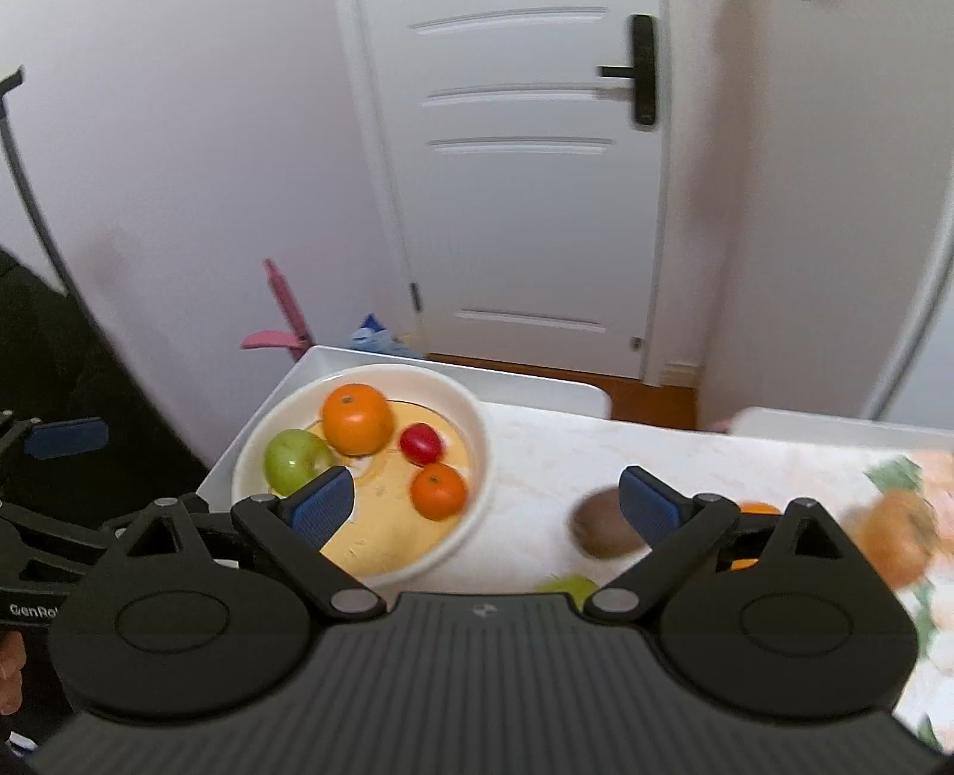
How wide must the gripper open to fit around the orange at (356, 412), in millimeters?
55 millimeters or so.
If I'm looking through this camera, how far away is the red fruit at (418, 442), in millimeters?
Looks like 321 millimeters.
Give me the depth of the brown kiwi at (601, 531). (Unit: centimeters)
The depth is 25.0 centimeters.
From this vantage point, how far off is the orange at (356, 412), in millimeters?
323 millimeters or so.
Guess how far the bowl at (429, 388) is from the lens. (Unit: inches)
The camera is 14.5 inches from the bowl at (429, 388).
